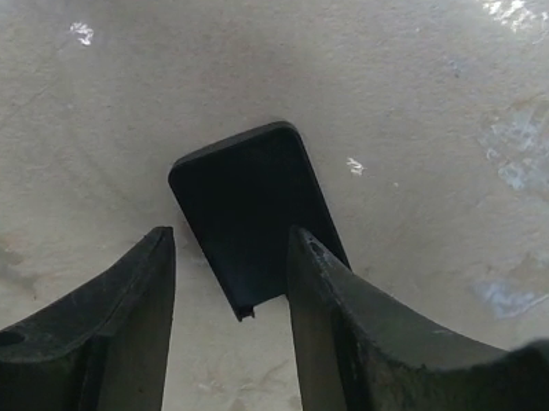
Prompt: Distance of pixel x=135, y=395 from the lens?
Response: 9.1 cm.

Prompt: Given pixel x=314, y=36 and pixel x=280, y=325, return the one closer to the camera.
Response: Pixel x=314, y=36.

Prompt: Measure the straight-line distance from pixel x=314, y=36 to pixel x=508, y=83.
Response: 5.4 cm.

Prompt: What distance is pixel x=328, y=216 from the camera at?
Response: 15.6 cm.

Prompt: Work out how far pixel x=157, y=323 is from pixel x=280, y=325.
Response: 7.4 cm.

